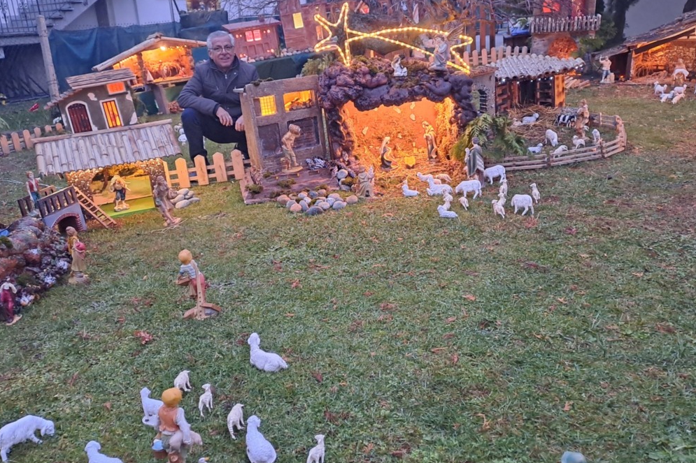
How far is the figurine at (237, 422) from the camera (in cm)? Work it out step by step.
Edges: (233, 406), (236, 439)
Actual span ≈ 9.9 cm
Span in the image = √((236 - 233)² + (439 - 406)²) = 33 px
Focal length ≈ 650 px
Depth = focal length × actual span / span in the image = 650 × 9.9 / 33 = 195.0 cm
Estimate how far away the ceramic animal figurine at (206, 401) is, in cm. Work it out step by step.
Edges: (204, 383), (204, 416)
Actual span ≈ 9.3 cm
Span in the image = 416 - 383 = 33 px
Depth = focal length × actual span / span in the image = 650 × 9.3 / 33 = 183.2 cm
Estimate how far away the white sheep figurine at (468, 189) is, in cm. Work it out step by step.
Edges: (454, 188), (481, 188)
Actual span ≈ 15.9 cm
Span in the image = 481 - 454 = 27 px
Depth = focal length × actual span / span in the image = 650 × 15.9 / 27 = 382.8 cm
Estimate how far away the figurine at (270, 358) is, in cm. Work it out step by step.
Edges: (251, 333), (286, 368)
Actual span ≈ 17.2 cm
Span in the image = √((286 - 251)² + (368 - 333)²) = 49 px
Depth = focal length × actual span / span in the image = 650 × 17.2 / 49 = 228.2 cm
